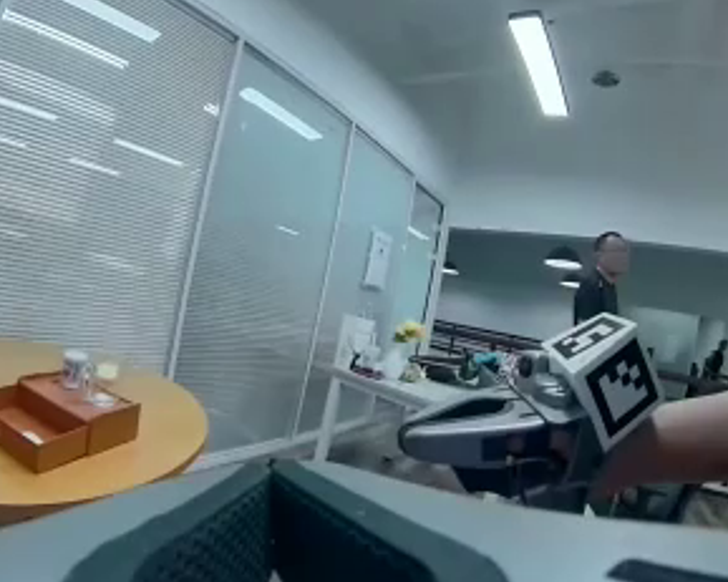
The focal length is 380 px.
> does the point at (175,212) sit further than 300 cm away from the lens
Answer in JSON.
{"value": false}
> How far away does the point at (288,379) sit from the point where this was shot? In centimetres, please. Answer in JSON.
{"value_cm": 240.8}
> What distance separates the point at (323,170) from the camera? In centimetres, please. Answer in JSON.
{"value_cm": 239.9}
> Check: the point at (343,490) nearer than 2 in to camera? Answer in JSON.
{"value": false}
